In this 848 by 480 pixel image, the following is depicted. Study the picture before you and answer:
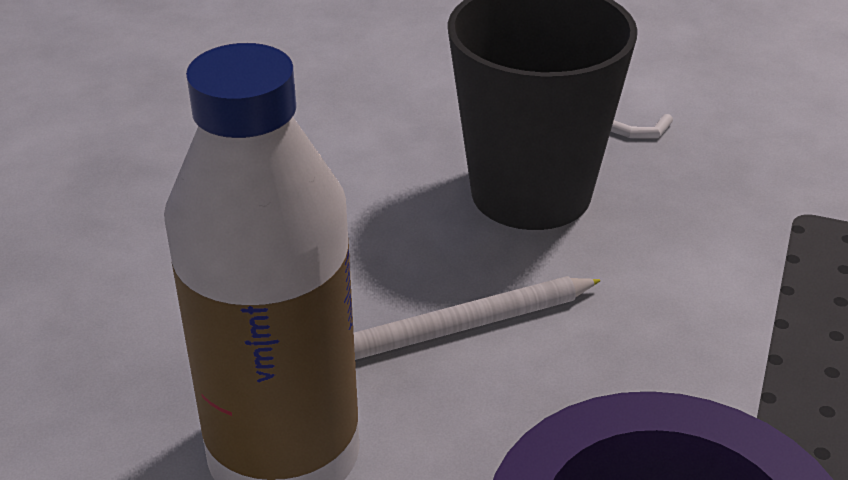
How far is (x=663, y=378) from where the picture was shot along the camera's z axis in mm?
469

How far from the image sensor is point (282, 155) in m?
0.348

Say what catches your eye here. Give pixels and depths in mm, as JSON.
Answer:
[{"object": "pen", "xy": [468, 315], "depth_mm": 484}, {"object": "cup", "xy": [538, 115], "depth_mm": 491}]

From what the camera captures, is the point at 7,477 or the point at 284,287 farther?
the point at 7,477

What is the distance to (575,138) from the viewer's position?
50.4 cm

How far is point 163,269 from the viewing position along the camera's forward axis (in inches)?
20.49

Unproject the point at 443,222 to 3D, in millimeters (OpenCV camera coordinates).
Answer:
(9, -8, 545)

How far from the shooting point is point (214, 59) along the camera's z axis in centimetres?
34.7

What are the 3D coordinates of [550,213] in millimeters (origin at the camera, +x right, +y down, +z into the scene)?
(56, -12, 534)

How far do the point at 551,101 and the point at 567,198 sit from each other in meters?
0.059

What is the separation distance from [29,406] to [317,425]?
0.127 meters

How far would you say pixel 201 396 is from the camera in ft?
1.320

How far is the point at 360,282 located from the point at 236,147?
17.8 centimetres

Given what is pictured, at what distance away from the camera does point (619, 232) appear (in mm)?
539

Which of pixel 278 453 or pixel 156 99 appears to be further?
pixel 156 99

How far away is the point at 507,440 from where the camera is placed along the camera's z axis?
1.461ft

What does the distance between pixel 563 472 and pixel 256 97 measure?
0.488 feet

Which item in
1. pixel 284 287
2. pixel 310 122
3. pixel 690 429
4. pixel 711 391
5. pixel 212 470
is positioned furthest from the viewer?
pixel 310 122
